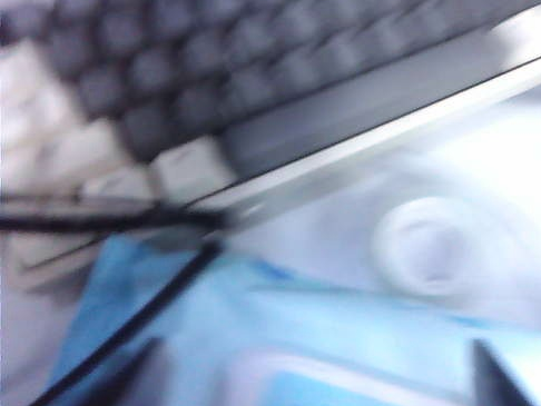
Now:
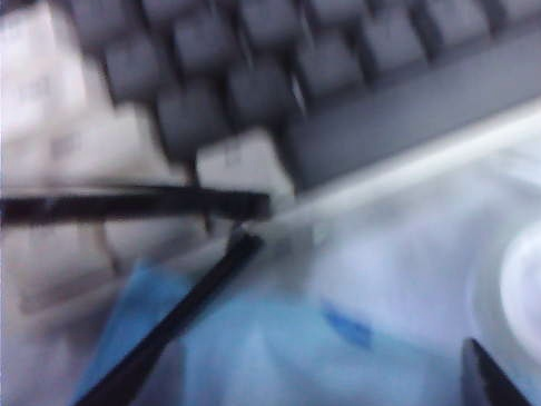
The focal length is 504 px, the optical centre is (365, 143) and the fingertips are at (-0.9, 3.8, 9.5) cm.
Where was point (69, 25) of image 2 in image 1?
[50, 58]
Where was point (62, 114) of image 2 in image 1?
[47, 126]
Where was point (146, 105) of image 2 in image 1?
[115, 118]
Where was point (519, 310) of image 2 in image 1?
[398, 258]
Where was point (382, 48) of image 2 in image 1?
[288, 77]
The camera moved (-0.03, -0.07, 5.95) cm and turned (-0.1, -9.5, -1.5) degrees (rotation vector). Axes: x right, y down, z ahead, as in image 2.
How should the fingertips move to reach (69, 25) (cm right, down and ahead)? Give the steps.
In image 1: (50, 58)
Lens distortion: small
Without the rotation = (50, 58) rotated by (0.1, 9.5, 1.5) degrees = (158, 58)
Parallax in x = 158 − 69 = 89 px
Pixels from centre = 158 − 365 = -207 px
Depth = (focal length × move right − pixels from centre × move ahead) ÷ parallax = (504 × (-0.03) − (-207) × 5.95) ÷ 89 = (-15.12 − (-1231.65)) ÷ 89 = 1216.53 ÷ 89 = 13.7 cm
Right of the camera = (x − centre x) × depth ÷ focal length = (69 − 365) × 13.7 ÷ 504 = -8.0 cm
Down from the camera = (y − centre y) × depth ÷ focal length = (25 − 143) × 13.7 ÷ 504 = -3.2 cm
From the fingertips = (right, down, depth) − fingertips = (-8.0, -3.2, 13.7) − (-0.9, 3.8, 9.5) = (-7.1, -7.0, 4.2) cm
Would the fingertips close on that exact spot? no
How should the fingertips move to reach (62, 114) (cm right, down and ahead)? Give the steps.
In image 1: (47, 126)
Lens distortion: small
Without the rotation = (47, 126) rotated by (0.1, 9.5, 1.5) degrees = (154, 120)
Parallax in x = 154 − 62 = 92 px
Pixels from centre = 154 − 365 = -211 px
Depth = (focal length × move right − pixels from centre × move ahead) ÷ parallax = (504 × (-0.03) − (-211) × 5.95) ÷ 92 = (-15.12 − (-1255.45)) ÷ 92 = 1240.33 ÷ 92 = 13.5 cm
Right of the camera = (x − centre x) × depth ÷ focal length = (62 − 365) × 13.5 ÷ 504 = -8.1 cm
Down from the camera = (y − centre y) × depth ÷ focal length = (114 − 143) × 13.5 ÷ 504 = -0.8 cm
From the fingertips = (right, down, depth) − fingertips = (-8.1, -0.8, 13.5) − (-0.9, 3.8, 9.5) = (-7.2, -4.6, 4.0) cm
Would the fingertips close on that exact spot? no
